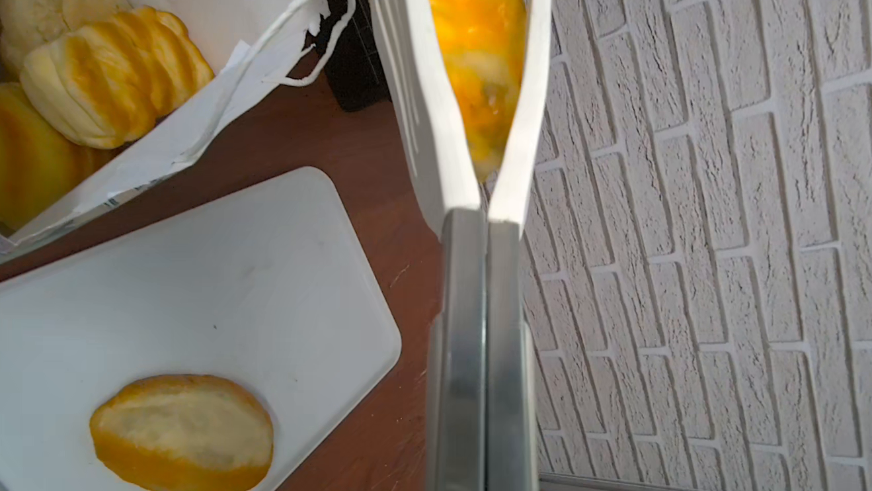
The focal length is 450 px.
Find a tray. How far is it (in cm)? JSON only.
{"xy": [184, 271], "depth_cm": 42.3}
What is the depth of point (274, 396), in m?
0.482
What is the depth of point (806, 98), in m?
0.510
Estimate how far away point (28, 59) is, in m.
0.249
